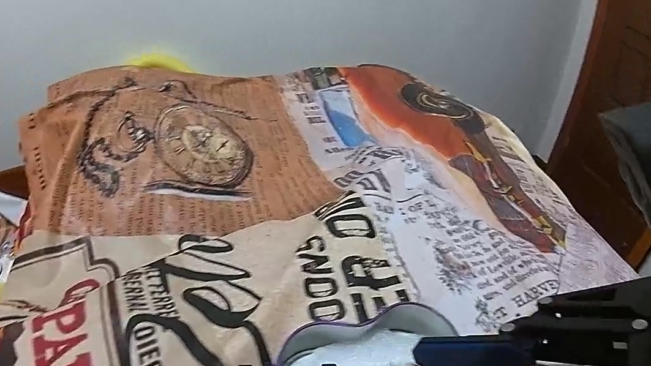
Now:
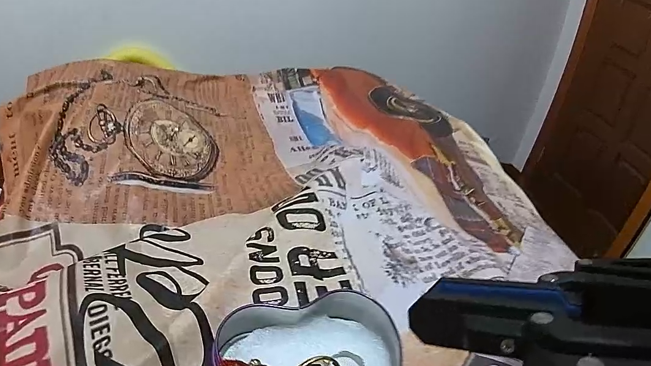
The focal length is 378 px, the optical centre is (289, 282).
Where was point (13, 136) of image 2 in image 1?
[37, 148]
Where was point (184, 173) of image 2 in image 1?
[219, 180]
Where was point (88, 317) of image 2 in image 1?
[135, 340]
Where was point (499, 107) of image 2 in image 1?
[522, 98]
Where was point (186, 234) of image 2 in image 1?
[228, 245]
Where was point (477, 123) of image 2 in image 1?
[503, 114]
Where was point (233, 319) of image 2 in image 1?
[294, 339]
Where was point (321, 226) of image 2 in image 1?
[371, 233]
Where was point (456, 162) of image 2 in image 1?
[492, 159]
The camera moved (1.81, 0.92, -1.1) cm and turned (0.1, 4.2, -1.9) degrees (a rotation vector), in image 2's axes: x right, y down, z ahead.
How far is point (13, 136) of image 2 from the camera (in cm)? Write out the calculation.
In image 1: (37, 148)
Lens distortion: too large to triangulate
Depth by eye ≈ 34.2 cm
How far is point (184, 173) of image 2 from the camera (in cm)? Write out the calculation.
In image 1: (219, 180)
Lens distortion: too large to triangulate
Depth by eye ≈ 42.4 cm
